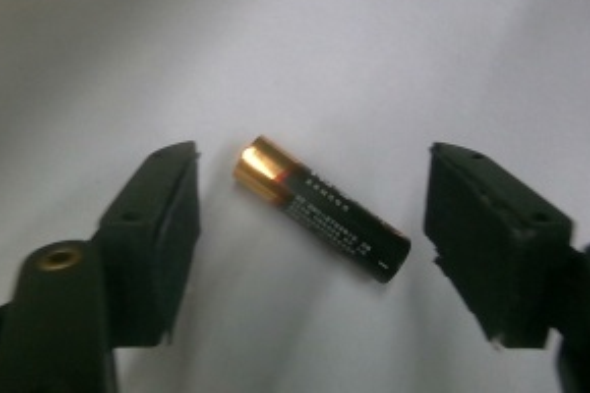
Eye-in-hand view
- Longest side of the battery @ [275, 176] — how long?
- Looks like 49 millimetres.
